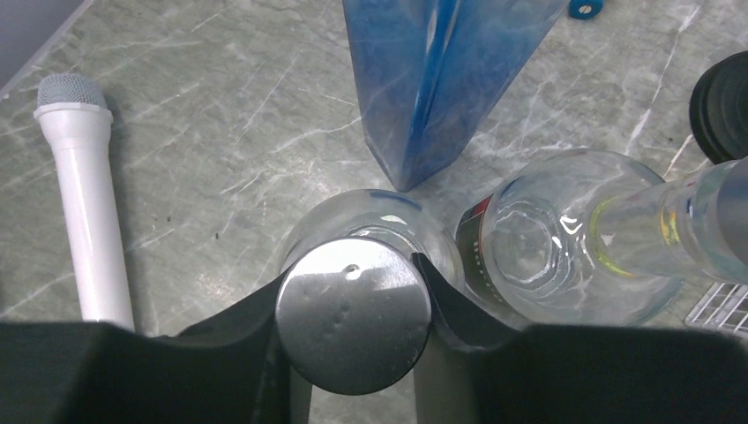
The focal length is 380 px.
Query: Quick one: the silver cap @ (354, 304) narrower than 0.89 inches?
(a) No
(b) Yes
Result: a
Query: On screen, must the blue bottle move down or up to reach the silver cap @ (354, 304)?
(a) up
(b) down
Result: b
